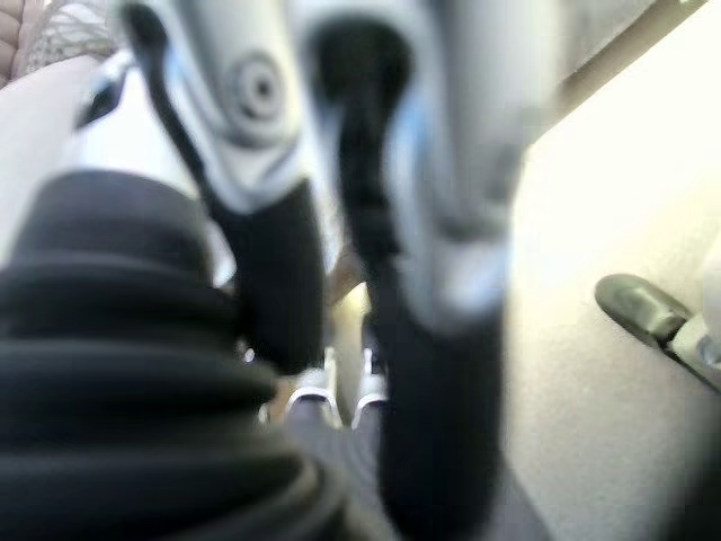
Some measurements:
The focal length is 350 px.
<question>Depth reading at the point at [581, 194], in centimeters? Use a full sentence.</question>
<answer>In this image, the depth of the point at [581, 194] is roughly 55.2 centimeters.</answer>
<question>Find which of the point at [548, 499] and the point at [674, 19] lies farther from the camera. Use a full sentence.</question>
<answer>Of the point at [548, 499] and the point at [674, 19], the one with the larger depth is the point at [548, 499].</answer>
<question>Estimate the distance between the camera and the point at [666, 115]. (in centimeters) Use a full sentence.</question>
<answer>Relative to the camera, the point at [666, 115] sits at a depth of 50.0 centimeters.</answer>
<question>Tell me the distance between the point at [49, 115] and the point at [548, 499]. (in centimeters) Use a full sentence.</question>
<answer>A straight line from the point at [49, 115] to the point at [548, 499] would be 116.8 centimeters long.</answer>
